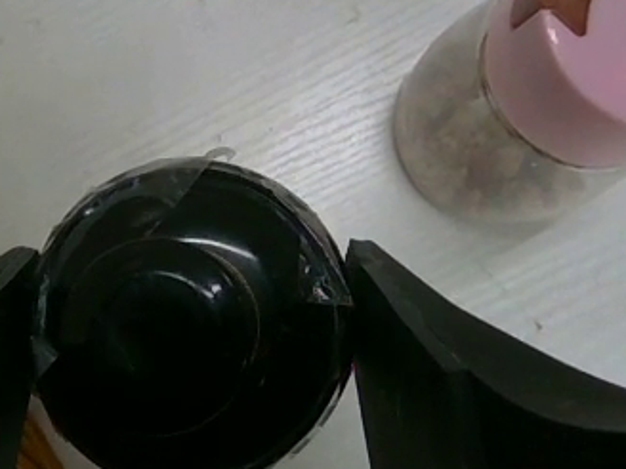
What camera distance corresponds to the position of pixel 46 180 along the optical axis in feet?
0.77

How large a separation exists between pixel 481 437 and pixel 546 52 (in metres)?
0.09

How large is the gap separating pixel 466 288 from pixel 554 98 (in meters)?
0.11

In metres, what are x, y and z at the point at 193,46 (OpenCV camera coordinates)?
(-0.039, -0.062, 0.242)

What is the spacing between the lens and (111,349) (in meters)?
0.11

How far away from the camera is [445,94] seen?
197 millimetres

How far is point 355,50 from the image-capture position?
9.68 inches

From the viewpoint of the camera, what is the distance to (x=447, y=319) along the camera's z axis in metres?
0.10

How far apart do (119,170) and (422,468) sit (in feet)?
0.54

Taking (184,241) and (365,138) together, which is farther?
(365,138)

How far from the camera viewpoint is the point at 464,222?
24.4 cm

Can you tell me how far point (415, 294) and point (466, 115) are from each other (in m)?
0.09

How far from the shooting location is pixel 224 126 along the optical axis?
24.1 cm

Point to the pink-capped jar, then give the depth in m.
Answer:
(607, 63), 0.139 m

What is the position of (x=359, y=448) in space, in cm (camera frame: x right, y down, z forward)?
(1.3, 6.4, 23.7)

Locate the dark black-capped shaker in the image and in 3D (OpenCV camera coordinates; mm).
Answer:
(193, 330), at (-18, 14, 114)

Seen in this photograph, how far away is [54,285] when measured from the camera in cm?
12.0

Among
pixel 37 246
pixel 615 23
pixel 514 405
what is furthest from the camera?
pixel 37 246

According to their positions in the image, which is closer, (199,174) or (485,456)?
(485,456)
